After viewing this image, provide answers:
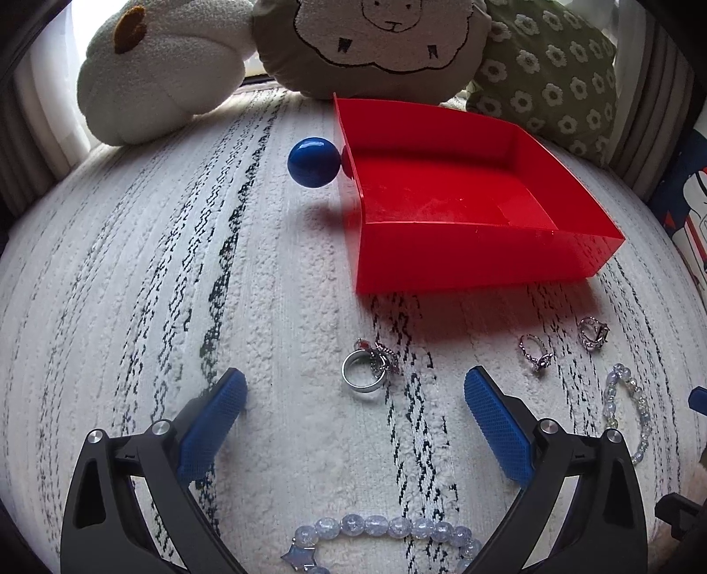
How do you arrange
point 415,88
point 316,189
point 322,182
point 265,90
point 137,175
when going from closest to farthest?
point 322,182
point 316,189
point 137,175
point 415,88
point 265,90

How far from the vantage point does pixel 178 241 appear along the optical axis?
6.44 inches

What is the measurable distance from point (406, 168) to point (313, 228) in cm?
11.2

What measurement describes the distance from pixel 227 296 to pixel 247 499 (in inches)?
4.14

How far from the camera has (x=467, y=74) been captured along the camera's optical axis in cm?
29.2

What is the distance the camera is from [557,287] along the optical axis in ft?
0.513

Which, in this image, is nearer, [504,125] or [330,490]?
[330,490]

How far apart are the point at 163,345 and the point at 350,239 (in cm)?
11.8

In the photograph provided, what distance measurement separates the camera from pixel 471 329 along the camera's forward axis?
13.5 centimetres

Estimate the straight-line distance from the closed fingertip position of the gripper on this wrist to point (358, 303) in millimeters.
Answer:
32

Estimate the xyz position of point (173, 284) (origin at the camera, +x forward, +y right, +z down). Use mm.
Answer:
(143, -112, -6)

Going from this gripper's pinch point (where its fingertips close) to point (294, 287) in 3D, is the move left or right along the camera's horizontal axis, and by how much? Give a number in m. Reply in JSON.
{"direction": "left", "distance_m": 0.032}

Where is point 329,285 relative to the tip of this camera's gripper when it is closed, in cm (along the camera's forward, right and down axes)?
(1.7, -1.2, -3.9)

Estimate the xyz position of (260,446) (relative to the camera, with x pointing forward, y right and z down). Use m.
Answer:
(0.099, -0.039, 0.066)

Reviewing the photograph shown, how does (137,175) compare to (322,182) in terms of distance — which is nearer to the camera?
(322,182)

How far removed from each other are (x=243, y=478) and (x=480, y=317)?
0.144m

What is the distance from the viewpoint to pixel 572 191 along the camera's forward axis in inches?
6.50

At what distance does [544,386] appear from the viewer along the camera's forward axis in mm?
116

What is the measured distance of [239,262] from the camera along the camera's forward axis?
15.3cm

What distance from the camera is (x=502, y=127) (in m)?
0.214

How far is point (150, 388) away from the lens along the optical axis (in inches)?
4.18

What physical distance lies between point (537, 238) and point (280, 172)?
19.9 cm

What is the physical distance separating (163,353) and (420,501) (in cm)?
14.5

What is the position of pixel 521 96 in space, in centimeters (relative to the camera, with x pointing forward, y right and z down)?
(29.9, 28.4, -33.3)

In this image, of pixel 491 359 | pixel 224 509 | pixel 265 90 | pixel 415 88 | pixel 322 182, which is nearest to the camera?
pixel 224 509

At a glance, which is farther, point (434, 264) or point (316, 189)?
point (316, 189)

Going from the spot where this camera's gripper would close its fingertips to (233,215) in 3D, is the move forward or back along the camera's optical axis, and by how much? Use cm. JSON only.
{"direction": "forward", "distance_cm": 4.7}
